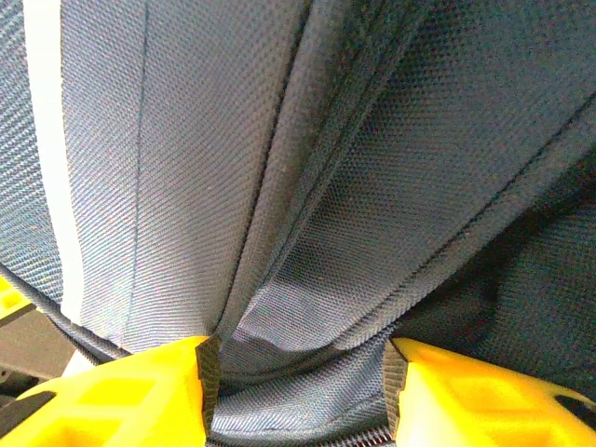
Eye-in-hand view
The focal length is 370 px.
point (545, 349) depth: 73 mm.
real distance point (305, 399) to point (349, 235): 49 mm.
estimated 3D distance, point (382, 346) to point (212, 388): 43 mm.
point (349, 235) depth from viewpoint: 79 mm.
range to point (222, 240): 81 mm.
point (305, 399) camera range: 97 mm.
